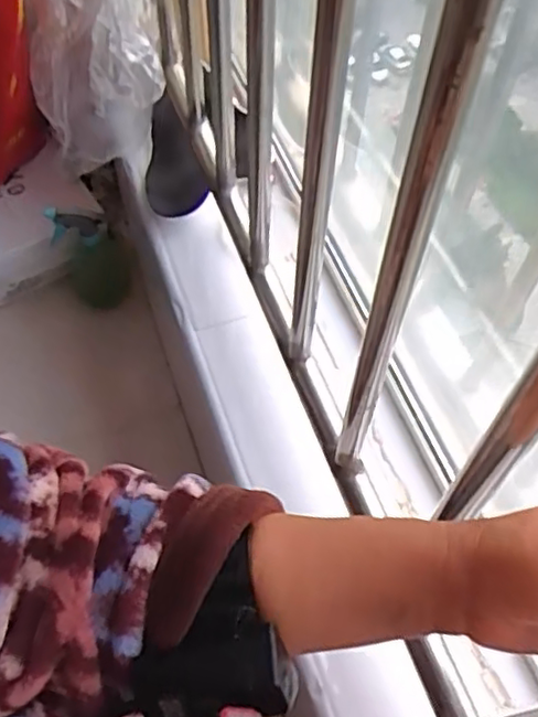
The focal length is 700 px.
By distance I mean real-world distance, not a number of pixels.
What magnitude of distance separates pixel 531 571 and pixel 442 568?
0.038 meters

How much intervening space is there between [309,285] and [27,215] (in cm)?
68.1

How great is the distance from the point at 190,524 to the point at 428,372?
524 mm

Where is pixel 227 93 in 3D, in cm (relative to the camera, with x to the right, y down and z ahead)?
(-4.6, -29.0, 76.5)

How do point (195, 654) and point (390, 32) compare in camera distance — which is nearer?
point (195, 654)

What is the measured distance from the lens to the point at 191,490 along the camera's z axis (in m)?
0.351

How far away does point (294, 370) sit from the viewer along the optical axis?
2.262 feet

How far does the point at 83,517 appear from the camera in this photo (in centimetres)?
33.4

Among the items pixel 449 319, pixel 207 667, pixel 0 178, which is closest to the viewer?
pixel 207 667

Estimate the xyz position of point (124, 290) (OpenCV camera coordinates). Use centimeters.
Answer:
(-25.2, -11.7, 120.1)

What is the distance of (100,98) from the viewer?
0.869m

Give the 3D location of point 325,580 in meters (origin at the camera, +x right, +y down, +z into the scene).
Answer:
(0.027, 0.105, 0.331)

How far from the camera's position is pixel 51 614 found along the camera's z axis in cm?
31.4

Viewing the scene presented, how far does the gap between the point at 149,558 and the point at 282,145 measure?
2.410ft

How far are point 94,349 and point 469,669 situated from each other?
84.3 centimetres

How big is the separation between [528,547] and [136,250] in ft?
3.164

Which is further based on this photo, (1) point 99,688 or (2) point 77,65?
(2) point 77,65

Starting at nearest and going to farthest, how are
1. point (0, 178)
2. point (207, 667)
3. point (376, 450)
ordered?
point (207, 667), point (376, 450), point (0, 178)

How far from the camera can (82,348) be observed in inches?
49.13

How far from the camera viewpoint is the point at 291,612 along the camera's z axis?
13.02 inches

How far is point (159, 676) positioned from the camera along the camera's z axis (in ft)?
1.009

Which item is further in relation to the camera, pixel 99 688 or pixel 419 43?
pixel 419 43

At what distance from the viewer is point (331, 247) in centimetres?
81.7
